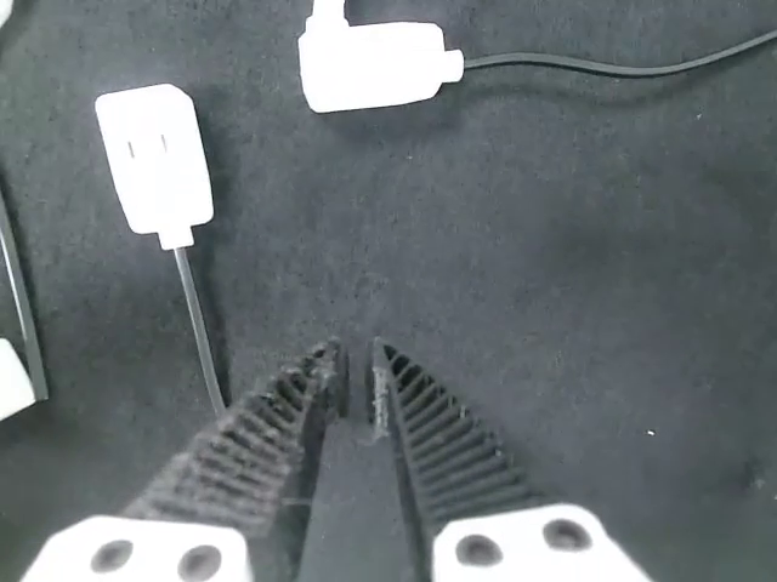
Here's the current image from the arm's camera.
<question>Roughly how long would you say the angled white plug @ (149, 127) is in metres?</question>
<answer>~0.056 m.</answer>
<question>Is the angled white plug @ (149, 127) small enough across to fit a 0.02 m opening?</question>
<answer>No.</answer>
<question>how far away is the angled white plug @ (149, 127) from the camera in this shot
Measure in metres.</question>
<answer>~0.192 m.</answer>
